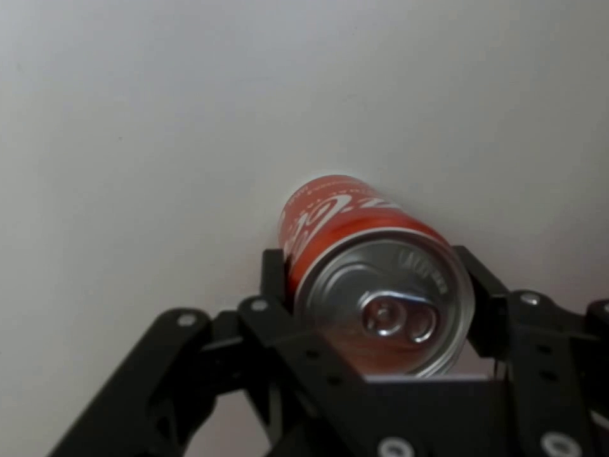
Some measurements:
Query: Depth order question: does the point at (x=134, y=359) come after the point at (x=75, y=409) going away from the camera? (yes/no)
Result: No
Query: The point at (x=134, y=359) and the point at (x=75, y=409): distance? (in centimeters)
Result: Going straight from the point at (x=134, y=359) to the point at (x=75, y=409) covers 19.7 cm.
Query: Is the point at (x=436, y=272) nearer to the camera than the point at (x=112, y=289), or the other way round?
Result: Between the point at (x=112, y=289) and the point at (x=436, y=272), the lens is nearest to the point at (x=436, y=272).
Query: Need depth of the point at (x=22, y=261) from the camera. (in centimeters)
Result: The estimated depth of the point at (x=22, y=261) from the camera is 23.2 cm.
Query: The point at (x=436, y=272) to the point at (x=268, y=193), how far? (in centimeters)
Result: The point at (x=268, y=193) lies at a distance from the point at (x=436, y=272) of about 11.7 cm.
